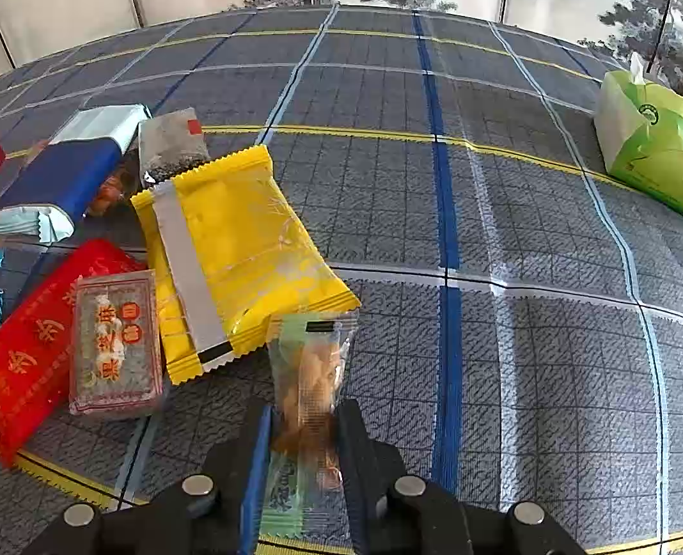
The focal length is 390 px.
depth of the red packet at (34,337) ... 13.1 centimeters
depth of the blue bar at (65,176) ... 16.0 centimeters
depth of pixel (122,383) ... 10.9 centimeters
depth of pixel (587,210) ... 17.9 centimeters
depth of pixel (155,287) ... 13.9 centimeters
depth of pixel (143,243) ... 17.7 centimeters
